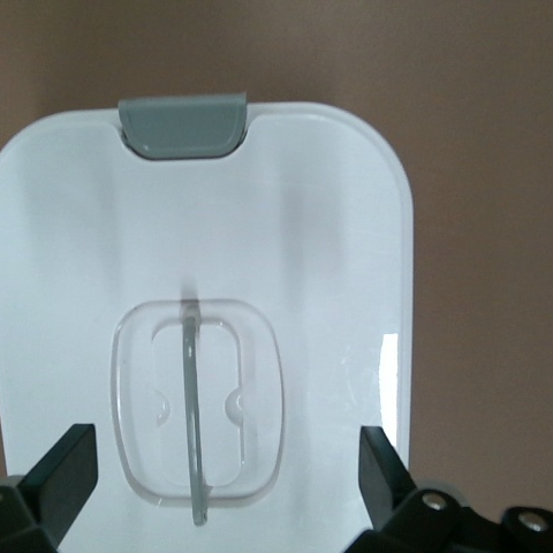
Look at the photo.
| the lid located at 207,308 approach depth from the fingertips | 8 cm |
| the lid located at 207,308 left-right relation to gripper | left |
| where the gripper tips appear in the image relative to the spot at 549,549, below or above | above |
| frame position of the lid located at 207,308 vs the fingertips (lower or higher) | higher |
